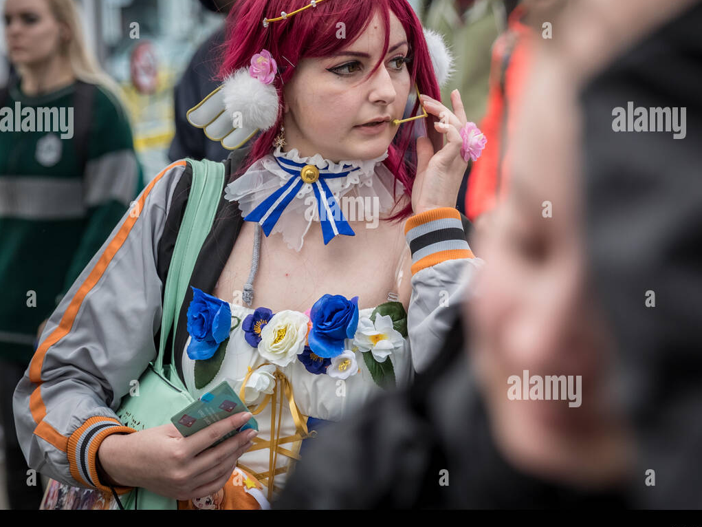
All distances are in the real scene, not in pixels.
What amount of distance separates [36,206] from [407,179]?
1503 mm

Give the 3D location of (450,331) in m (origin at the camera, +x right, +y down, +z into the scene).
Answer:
(0.07, 0.05, 0.66)

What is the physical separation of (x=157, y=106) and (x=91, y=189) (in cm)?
358

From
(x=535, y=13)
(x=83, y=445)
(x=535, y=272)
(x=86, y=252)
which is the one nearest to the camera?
(x=535, y=272)

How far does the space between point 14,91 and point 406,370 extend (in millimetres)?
1987

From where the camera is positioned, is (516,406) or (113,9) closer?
(516,406)

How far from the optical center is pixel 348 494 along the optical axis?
62cm

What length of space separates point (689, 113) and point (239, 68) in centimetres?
150

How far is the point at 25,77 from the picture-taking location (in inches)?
119

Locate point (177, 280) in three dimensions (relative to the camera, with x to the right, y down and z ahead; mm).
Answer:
(-325, 32, 1720)

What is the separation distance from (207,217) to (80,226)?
4.01 ft

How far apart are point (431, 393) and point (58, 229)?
2.43 m

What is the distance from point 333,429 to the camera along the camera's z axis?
660mm

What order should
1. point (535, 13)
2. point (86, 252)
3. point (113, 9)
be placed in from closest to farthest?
point (535, 13) < point (86, 252) < point (113, 9)

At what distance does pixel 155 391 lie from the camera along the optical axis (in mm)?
1703

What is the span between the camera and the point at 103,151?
2.78 meters

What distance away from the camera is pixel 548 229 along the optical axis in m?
0.42

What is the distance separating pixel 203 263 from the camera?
5.63ft

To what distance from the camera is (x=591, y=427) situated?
44 centimetres

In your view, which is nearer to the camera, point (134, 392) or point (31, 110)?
point (134, 392)

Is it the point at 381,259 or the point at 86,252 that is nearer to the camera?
the point at 381,259

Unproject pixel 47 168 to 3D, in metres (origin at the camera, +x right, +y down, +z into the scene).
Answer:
(-0.93, -0.29, 2.81)

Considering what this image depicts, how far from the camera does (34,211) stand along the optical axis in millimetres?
2847
